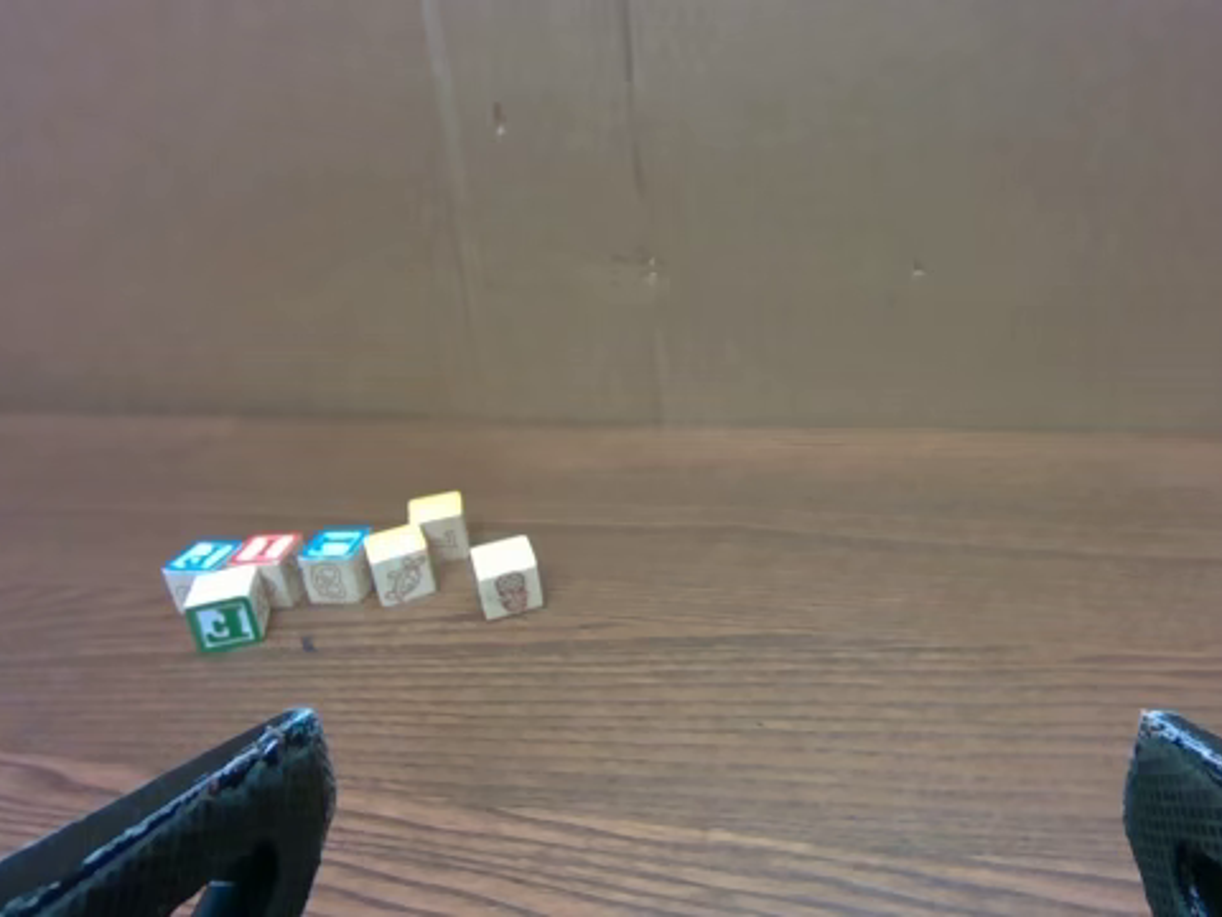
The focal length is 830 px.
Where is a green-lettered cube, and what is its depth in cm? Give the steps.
Pixel: (230, 610)
Opposite edges: (217, 571), (236, 647)
Apparent span = √((236 − 217)² + (647 − 571)²) = 78 px
True span ≈ 4.1 cm
Distance from the camera = focal length × true span / apparent span = 830 × 4.1 / 78 = 43.6 cm
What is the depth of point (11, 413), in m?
0.780
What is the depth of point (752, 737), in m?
0.349
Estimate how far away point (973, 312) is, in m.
0.581
